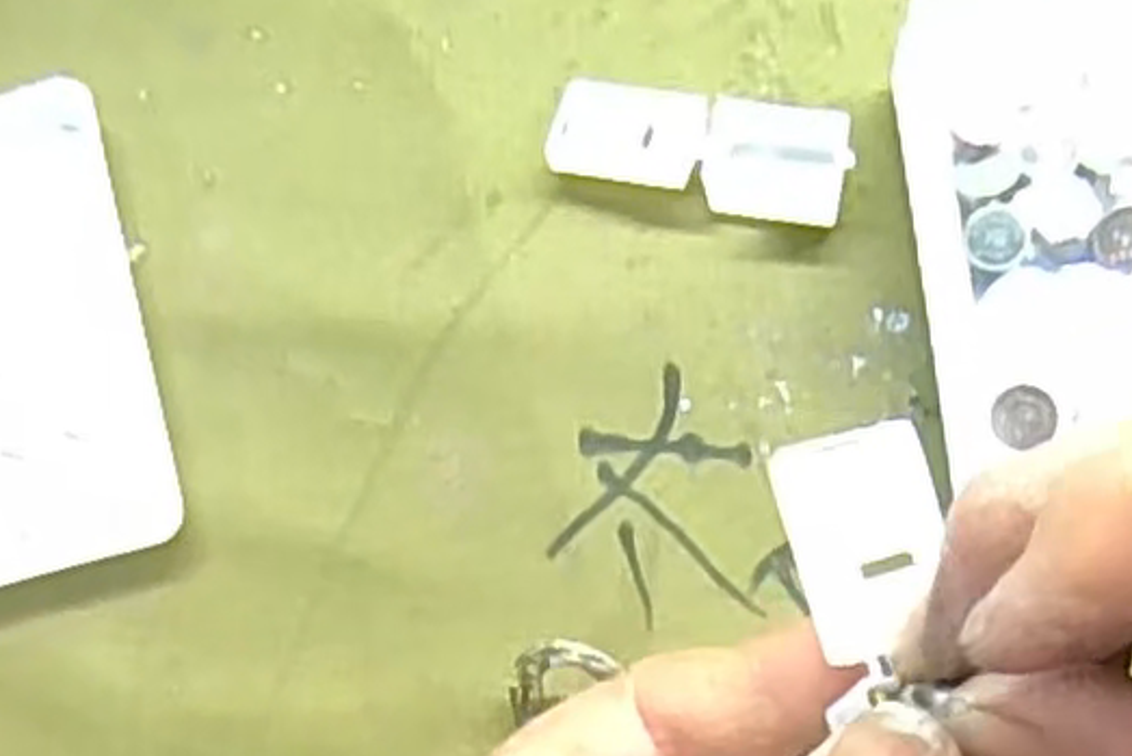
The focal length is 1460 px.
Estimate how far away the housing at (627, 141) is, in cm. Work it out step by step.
Edge pixels: (550, 124), (703, 145)
True size ≈ 3.0 cm
Apparent size = √((703 − 550)² + (145 − 124)²) = 154 px
Depth = focal length × true size / apparent size = 1460 × 3.0 / 154 = 28.4 cm
